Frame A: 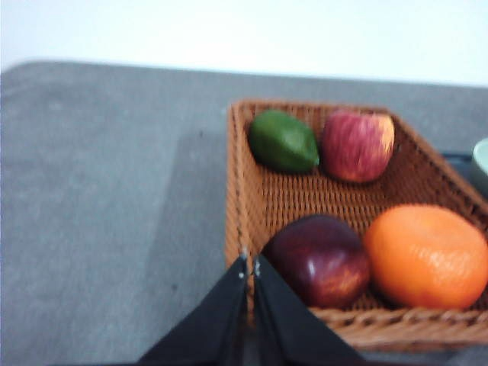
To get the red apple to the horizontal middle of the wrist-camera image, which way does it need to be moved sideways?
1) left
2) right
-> 1
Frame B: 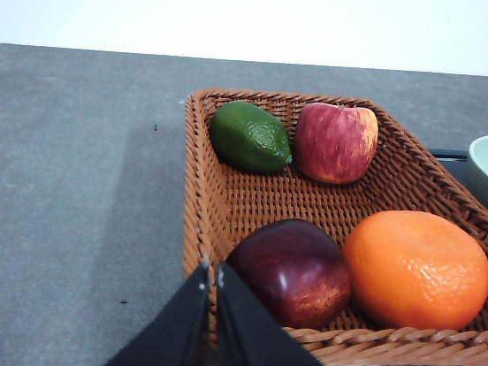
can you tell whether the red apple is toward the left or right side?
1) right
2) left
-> 1
